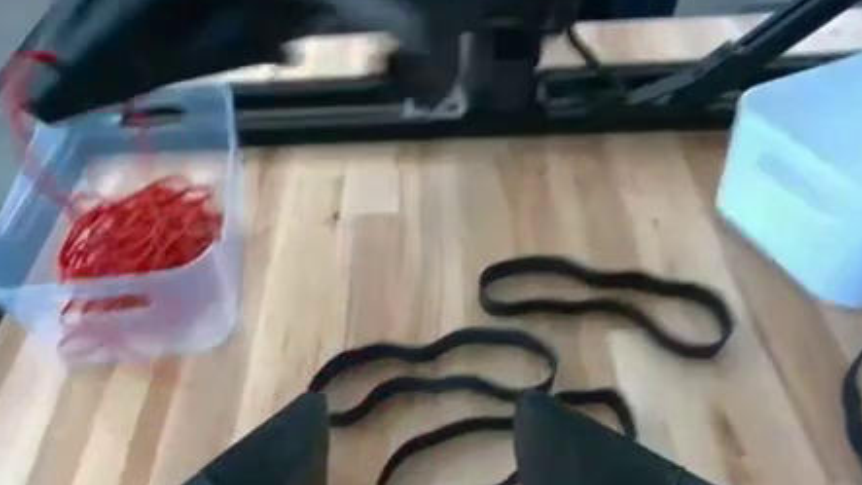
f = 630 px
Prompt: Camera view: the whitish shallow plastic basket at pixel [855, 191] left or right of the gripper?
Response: Right, no doubt.

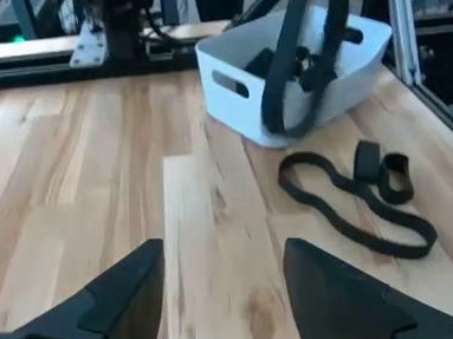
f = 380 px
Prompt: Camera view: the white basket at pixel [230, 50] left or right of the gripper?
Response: Right, no doubt.

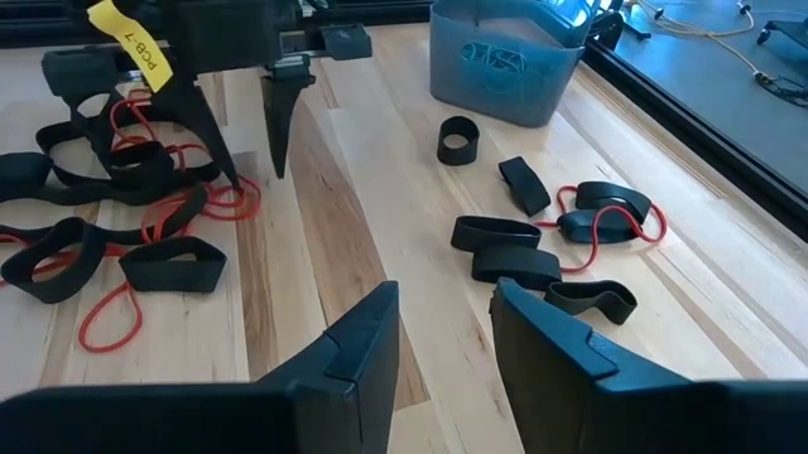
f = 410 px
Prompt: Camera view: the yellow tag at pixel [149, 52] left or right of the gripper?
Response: Left, no doubt.

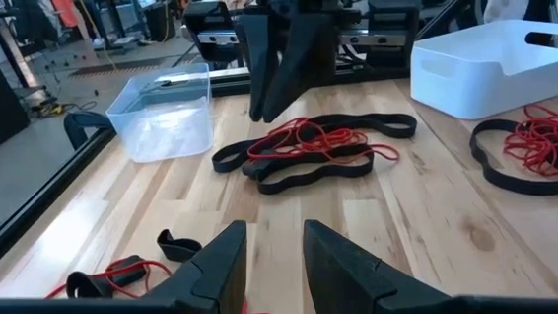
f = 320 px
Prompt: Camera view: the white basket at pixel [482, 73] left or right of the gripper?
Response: Right, no doubt.

